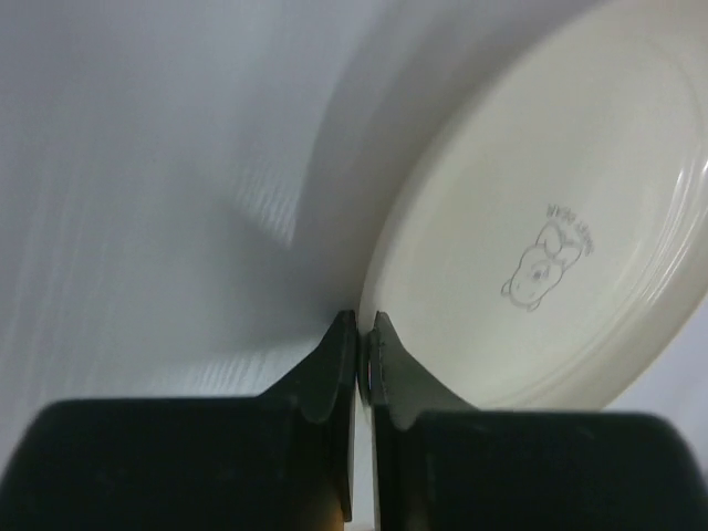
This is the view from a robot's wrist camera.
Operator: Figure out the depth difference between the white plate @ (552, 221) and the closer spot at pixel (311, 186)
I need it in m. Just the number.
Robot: 0.046
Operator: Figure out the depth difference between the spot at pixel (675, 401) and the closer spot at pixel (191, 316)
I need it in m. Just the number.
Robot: 0.272
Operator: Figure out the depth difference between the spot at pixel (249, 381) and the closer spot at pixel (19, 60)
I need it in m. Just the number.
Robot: 0.055
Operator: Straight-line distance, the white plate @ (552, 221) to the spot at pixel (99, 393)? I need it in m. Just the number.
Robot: 0.162
